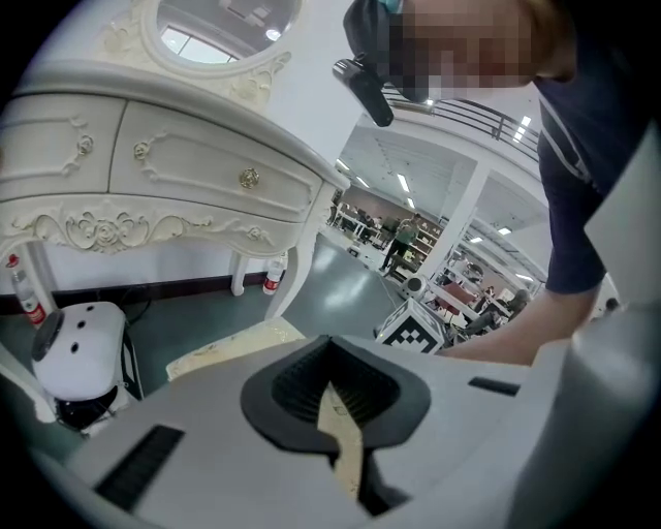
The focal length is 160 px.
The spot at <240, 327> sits 672 mm from the camera.
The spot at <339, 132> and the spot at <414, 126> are 2496 mm apart.
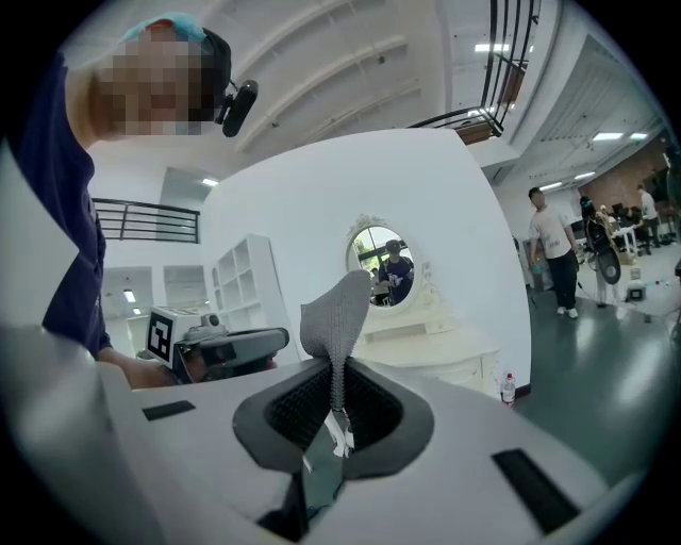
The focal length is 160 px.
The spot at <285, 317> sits 1414 mm from the camera.
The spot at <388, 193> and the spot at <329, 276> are 742 mm apart.
